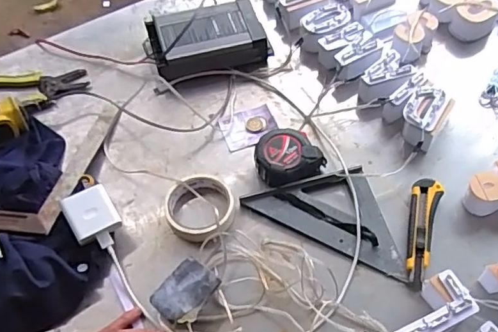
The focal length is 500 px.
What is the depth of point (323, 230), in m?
0.670
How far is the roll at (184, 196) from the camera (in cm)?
65.9
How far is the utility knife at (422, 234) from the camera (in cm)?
66.4
